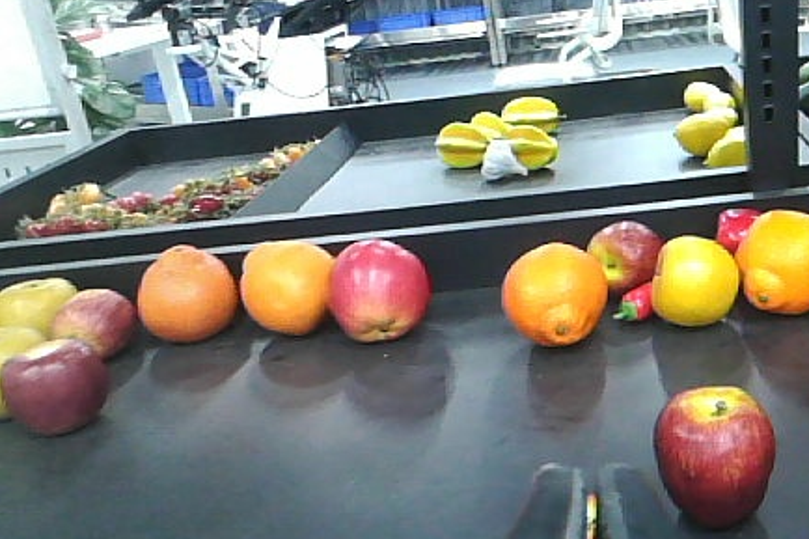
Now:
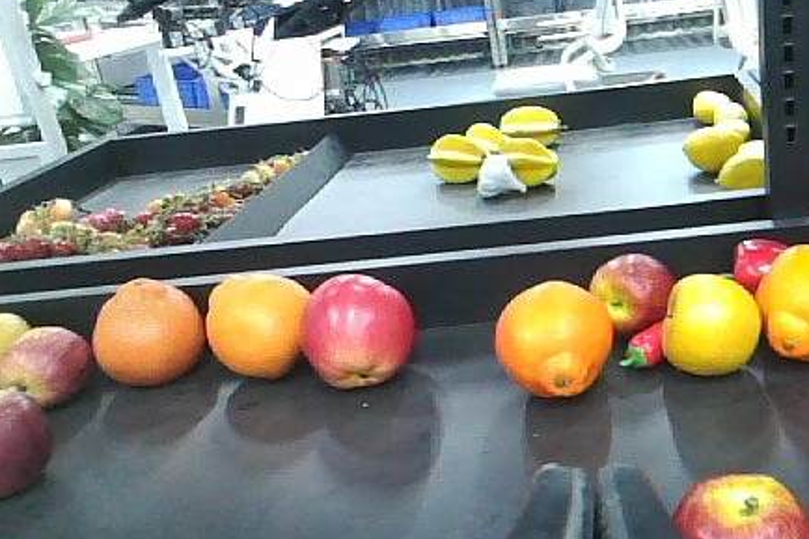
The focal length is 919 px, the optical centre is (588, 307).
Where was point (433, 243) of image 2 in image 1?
[443, 216]
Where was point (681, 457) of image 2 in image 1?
[666, 392]
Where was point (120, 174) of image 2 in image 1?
[141, 162]
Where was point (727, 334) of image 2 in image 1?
[709, 288]
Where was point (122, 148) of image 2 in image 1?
[143, 137]
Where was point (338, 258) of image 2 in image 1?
[356, 229]
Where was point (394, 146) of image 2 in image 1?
[401, 135]
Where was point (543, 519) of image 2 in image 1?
on the gripper
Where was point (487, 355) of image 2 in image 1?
[495, 313]
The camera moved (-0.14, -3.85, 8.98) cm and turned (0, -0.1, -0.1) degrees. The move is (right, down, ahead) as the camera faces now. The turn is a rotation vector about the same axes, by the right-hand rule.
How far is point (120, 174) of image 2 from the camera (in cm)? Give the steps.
Same point in image 1: (141, 162)
Lens distortion: small
Corrected for the turn = (141, 162) rotated by (0, 0.1, 0.1) degrees = (143, 161)
Parallax in x = 143 − 120 = 23 px
Pixels from centre = 143 − 588 = -445 px
Depth = (focal length × move right − pixels from centre × move ahead) / parallax = (919 × (-0.14) − (-445) × 8.98) / 23 = (-128.66 − (-3996.1)) / 23 = 3867.44 / 23 = 168.1 cm
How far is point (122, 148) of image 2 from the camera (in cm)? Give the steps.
Same point in image 1: (143, 137)
Lens distortion: small
Corrected for the turn = (143, 137) rotated by (0, 0.1, 0.1) degrees = (145, 136)
Parallax in x = 145 − 122 = 23 px
Pixels from centre = 145 − 588 = -443 px
Depth = (focal length × move right − pixels from centre × move ahead) / parallax = (919 × (-0.14) − (-443) × 8.98) / 23 = (-128.66 − (-3978.14)) / 23 = 3849.48 / 23 = 167.4 cm
